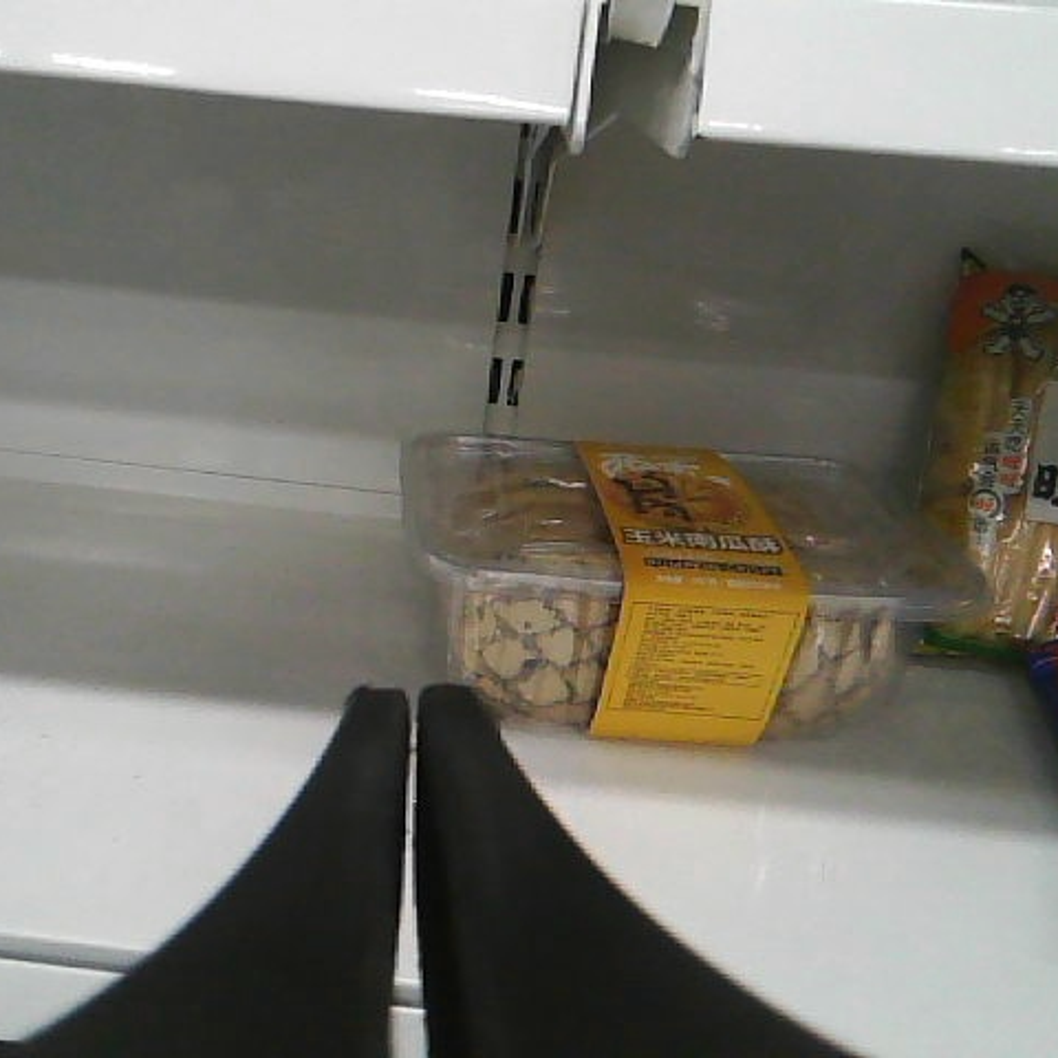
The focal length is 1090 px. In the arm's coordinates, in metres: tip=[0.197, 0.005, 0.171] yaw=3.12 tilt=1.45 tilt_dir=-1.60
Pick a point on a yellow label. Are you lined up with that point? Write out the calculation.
Yellow label: at (655, 583)
Spot straight below the gripper: (385, 976)
Gap right in the image ≈ 0.111 m
Gap up in the image ≈ 0.268 m
Image right, in the arm's axes = (cos(yaw), sin(yaw)) = (cos(3.12), sin(3.12)) = (-1.000, 0.022)
Image up, in the arm's axes = (-sin(yaw), cos(yaw)) = (-0.022, -1.000)
Move = gap right × image right + gap up × image up = 0.111 × (-1.000, 0.022) + 0.268 × (-0.022, -1.000) = (-0.117, -0.266) m
New position = tip + move = (0.197, 0.005) + (-0.117, -0.266) = (0.080, -0.261) m
Distance to move = √((-0.117)² + (-0.266)²) = 0.291 m
Lined up (within 0.02 m)? 0.291 ≥ 0.02, so no
